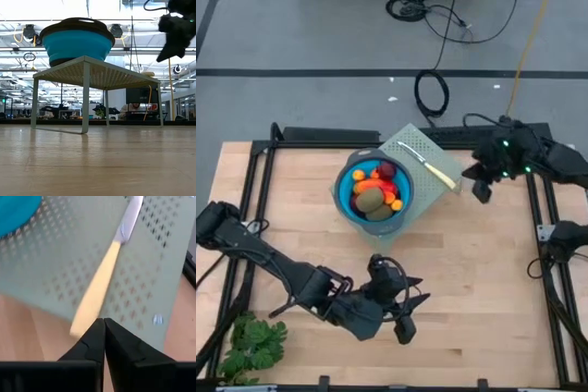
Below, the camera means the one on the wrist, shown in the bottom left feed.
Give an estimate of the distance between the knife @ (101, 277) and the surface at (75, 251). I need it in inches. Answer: 2.0
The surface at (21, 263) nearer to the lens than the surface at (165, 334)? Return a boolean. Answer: false
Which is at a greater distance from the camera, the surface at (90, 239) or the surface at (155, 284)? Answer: surface at (90, 239)
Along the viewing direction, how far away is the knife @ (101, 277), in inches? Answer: 6.9
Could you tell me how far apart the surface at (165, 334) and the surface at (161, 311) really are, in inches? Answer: 0.8
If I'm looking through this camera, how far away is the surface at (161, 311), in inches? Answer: 6.5
